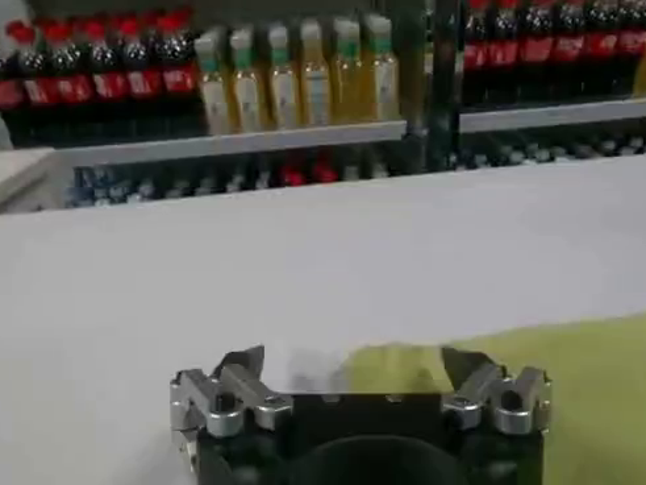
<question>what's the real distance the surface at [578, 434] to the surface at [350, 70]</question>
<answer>85.1 centimetres.</answer>
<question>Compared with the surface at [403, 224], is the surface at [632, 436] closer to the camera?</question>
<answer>Yes.</answer>
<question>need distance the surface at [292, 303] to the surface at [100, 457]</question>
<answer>13.8 centimetres.</answer>
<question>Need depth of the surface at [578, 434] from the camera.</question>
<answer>19.2 centimetres.</answer>
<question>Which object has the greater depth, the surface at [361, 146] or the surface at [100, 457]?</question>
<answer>The surface at [361, 146].</answer>
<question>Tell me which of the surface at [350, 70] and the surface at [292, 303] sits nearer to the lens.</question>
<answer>The surface at [292, 303].</answer>
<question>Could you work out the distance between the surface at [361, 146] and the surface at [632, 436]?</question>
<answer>98.4 centimetres.</answer>
